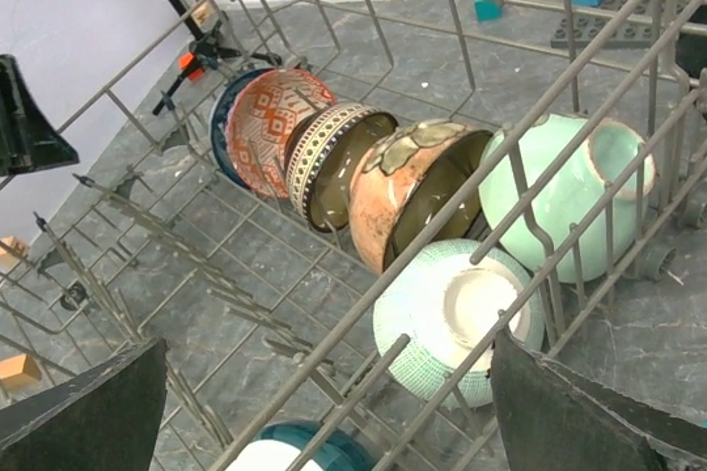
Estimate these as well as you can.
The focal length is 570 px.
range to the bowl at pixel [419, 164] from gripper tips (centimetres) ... 23
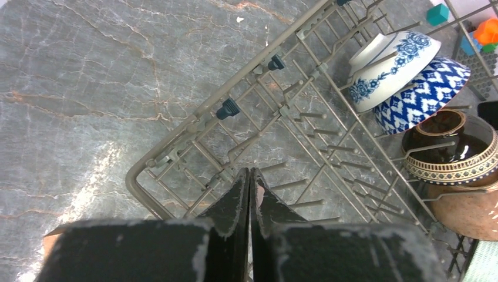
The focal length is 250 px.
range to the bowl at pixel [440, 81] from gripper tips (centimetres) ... 24
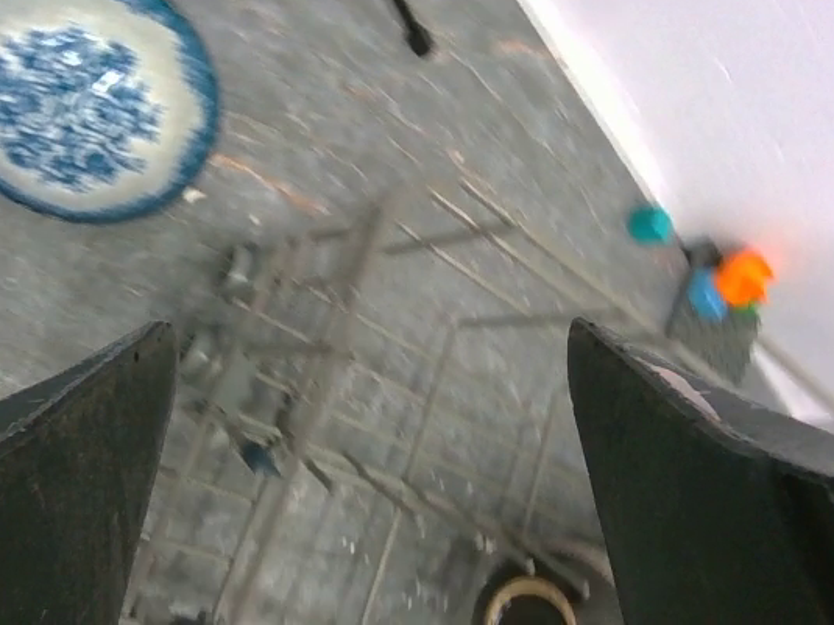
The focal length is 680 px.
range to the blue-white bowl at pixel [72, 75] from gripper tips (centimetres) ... 25
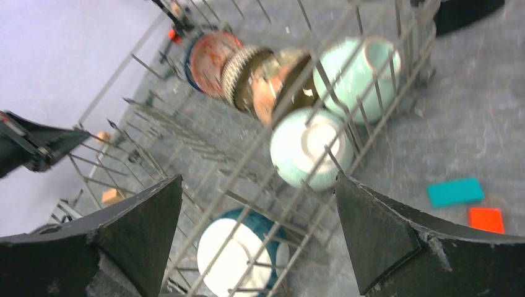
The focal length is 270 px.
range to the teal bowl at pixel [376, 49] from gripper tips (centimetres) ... 25
